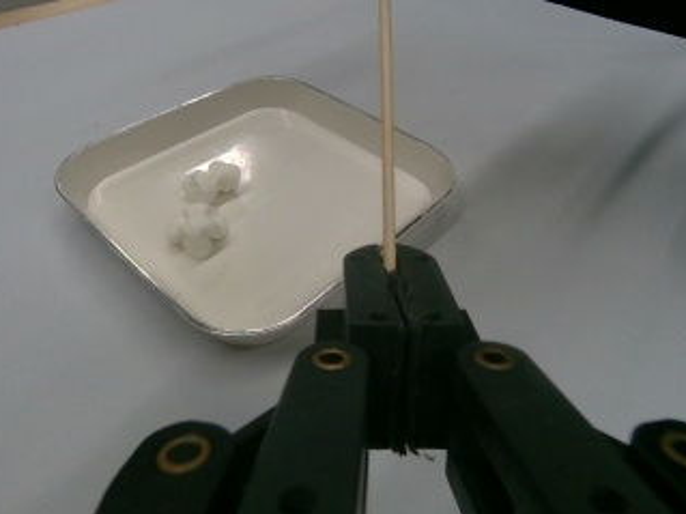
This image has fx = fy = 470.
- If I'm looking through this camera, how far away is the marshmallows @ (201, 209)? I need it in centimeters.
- It's 20.6 cm away.
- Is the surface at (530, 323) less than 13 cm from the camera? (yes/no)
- No
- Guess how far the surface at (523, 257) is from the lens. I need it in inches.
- 8.6 in, roughly.
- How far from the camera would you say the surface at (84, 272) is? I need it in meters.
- About 0.199 m.
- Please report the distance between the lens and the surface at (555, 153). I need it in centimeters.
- That's 27.8 cm.
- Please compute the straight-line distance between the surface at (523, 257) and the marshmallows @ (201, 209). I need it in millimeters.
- Estimated: 149 mm.
